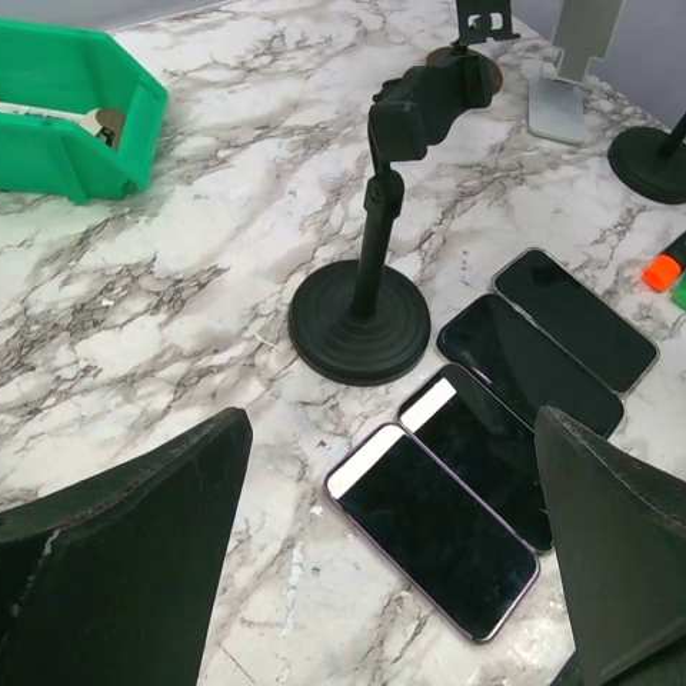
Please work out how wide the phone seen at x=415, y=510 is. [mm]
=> 68
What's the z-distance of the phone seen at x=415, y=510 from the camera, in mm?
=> 373
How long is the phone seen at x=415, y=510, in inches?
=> 5.7
